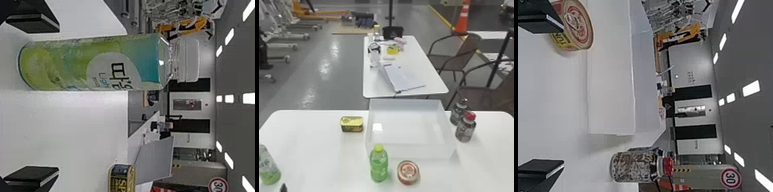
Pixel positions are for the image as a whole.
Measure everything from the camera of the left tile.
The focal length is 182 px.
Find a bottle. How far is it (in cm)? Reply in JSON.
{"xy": [91, 63], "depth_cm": 17.8}
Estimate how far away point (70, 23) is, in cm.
29.1
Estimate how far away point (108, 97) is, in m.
0.432
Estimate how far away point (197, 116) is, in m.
10.220
